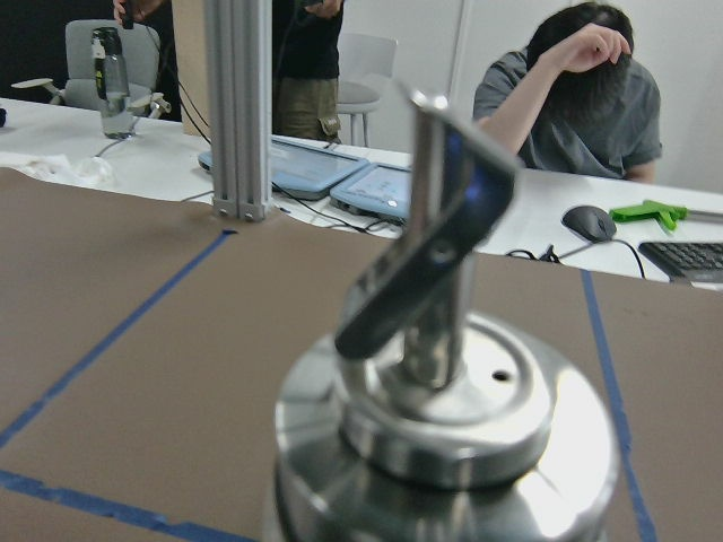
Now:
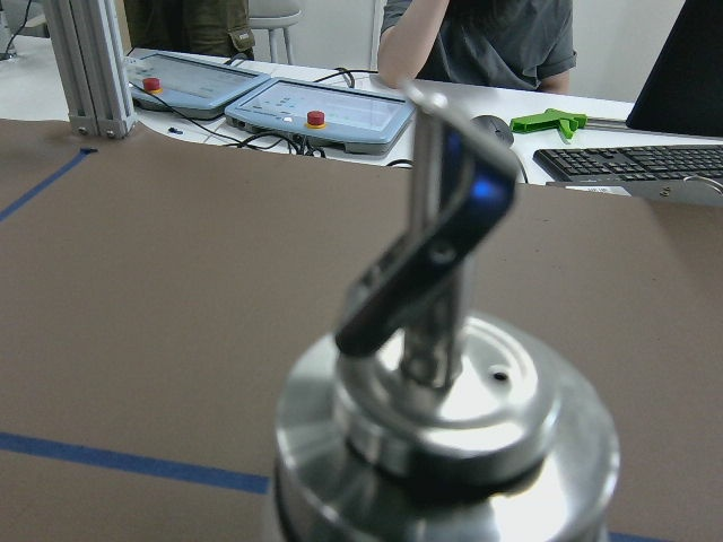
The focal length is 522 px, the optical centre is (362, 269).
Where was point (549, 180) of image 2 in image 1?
[663, 274]
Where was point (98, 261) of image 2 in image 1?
[256, 343]
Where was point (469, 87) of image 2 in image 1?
[558, 175]
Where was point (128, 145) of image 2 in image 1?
[264, 227]
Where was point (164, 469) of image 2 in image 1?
out of view
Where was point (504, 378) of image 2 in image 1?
moved
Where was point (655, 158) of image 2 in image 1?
out of view
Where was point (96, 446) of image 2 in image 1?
out of view
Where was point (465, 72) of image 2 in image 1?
[552, 161]
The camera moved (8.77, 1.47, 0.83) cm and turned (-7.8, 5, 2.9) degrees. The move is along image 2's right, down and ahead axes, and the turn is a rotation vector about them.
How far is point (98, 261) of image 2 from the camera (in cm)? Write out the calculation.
Match in image 1: (256, 343)
Lens distortion: small
With the camera's turn undone = (256, 343) rotated by (7.8, -5, -2.9) degrees = (211, 279)
Parallax in x = 211 - 98 = 113 px
Pixels from centre = 211 - 362 = -151 px
Depth = (focal length · move right - pixels from centre · move ahead) / parallax = (522 · 8.77 - (-151) · 0.83) / 113 = (4577.94 - (-125.33)) / 113 = 4703.27 / 113 = 41.6 cm
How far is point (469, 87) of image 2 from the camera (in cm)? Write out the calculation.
Match in image 1: (558, 175)
Lens distortion: small
With the camera's turn undone = (558, 175) rotated by (7.8, -5, -2.9) degrees = (507, 94)
Parallax in x = 507 - 469 = 38 px
Pixels from centre = 507 - 362 = 145 px
Depth = (focal length · move right - pixels from centre · move ahead) / parallax = (522 · 8.77 - 145 · 0.83) / 38 = (4577.94 - 120.35) / 38 = 4457.59 / 38 = 117.3 cm
